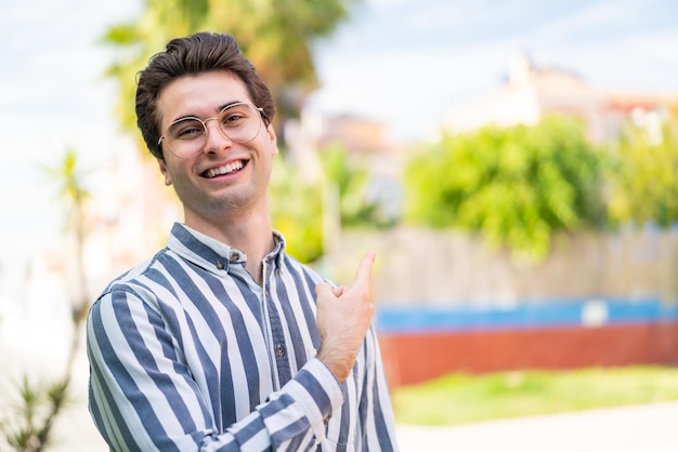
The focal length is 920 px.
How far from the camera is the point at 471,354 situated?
13.2 m

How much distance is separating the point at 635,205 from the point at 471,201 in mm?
2904

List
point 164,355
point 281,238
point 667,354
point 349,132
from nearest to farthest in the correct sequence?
point 164,355
point 281,238
point 667,354
point 349,132

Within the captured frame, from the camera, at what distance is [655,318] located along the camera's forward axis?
1438 cm

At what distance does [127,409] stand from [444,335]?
12.0 metres

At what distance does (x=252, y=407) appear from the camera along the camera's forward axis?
1.46m

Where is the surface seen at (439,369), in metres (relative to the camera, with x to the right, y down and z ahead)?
(1.42, 2.03, 12.97)

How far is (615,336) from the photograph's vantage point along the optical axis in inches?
558

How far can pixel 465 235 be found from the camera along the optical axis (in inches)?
531

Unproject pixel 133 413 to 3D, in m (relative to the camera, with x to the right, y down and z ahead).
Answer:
(-0.30, 0.27, 1.32)

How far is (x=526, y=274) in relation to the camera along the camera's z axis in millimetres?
13758

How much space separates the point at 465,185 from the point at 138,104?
15.7m

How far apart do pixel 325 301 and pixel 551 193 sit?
47.1 feet

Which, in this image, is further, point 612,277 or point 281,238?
point 612,277

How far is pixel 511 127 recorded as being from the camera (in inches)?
685

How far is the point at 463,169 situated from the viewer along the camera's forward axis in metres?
17.2

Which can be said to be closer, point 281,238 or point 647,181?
point 281,238

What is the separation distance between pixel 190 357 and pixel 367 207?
1644 cm

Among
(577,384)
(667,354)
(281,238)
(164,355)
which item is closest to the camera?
(164,355)

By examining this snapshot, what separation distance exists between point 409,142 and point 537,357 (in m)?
8.00

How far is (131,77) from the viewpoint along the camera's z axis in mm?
14125

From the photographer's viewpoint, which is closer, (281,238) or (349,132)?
(281,238)

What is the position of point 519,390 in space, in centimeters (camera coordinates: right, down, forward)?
(231, 212, 1177)
